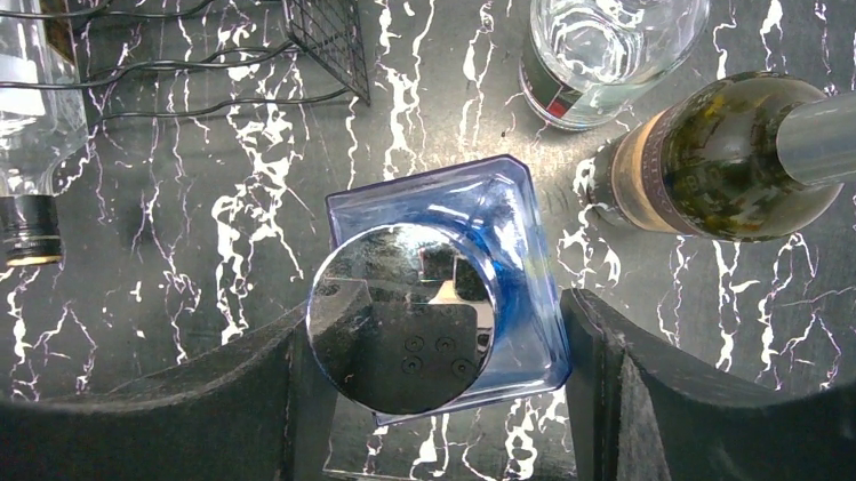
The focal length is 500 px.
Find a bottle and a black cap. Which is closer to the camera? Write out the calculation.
Bottle: pixel (617, 8), depth ≈ 22.7 cm
Black cap: pixel (29, 211), depth ≈ 33.1 cm
Compare the depths: 22.7 < 33.1
Answer: bottle
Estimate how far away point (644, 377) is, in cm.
7.9
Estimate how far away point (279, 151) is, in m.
0.392
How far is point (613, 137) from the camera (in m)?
0.392
